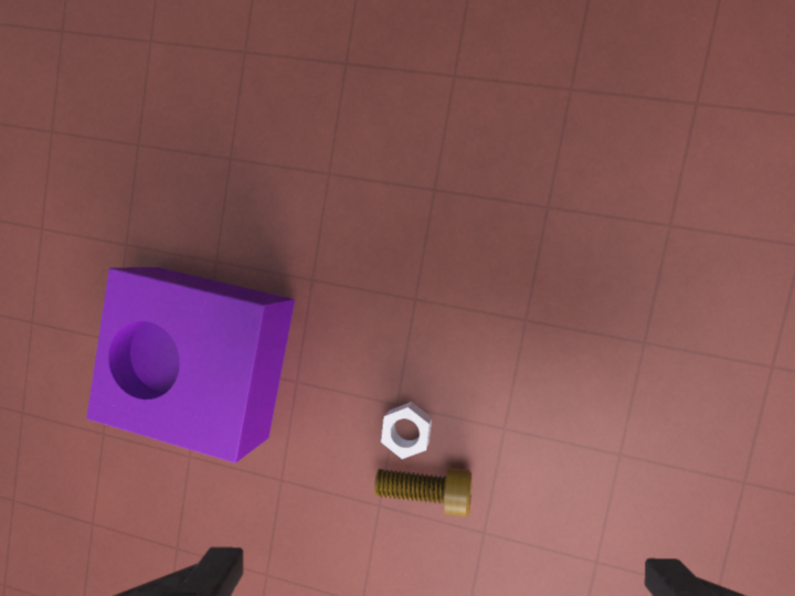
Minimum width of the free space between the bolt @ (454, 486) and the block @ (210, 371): 5 cm
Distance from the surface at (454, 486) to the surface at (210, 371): 11 cm
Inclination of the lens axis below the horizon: 78 deg
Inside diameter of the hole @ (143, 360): 3 cm
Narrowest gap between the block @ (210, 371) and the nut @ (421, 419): 5 cm
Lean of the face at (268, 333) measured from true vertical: 0 deg
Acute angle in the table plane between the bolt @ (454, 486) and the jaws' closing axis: 1 deg
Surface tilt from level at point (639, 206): 0 deg
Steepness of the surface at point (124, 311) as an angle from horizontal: 0 deg
